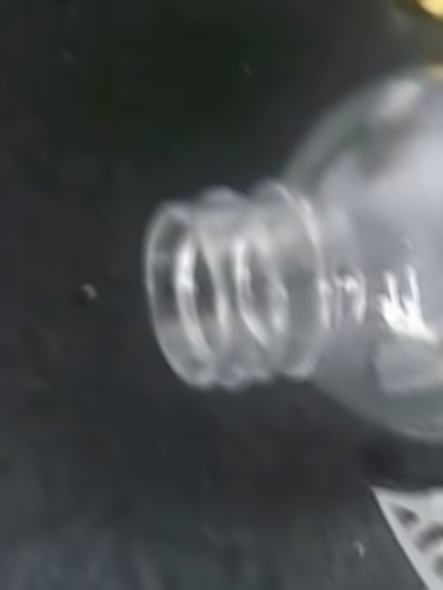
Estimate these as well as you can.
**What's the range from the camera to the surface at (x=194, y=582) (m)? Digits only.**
0.120

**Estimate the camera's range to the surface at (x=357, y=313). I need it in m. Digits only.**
0.113

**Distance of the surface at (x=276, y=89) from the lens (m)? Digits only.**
0.133

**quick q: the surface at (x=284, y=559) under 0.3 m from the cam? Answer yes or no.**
Yes.

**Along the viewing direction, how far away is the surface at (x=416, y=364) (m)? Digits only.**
0.113

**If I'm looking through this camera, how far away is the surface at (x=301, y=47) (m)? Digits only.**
0.135

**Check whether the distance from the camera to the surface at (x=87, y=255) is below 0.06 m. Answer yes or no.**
No.

